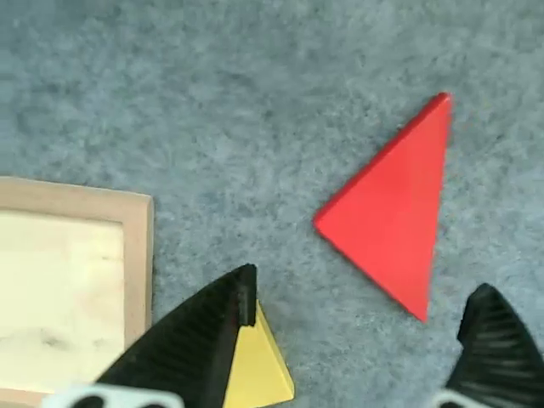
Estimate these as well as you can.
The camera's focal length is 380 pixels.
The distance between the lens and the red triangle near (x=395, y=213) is 0.153 m.
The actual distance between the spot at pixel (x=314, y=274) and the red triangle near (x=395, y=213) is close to 0.045 m.
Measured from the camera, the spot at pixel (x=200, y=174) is 0.155 m away.
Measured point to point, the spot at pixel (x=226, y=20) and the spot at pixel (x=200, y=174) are 0.058 m apart.
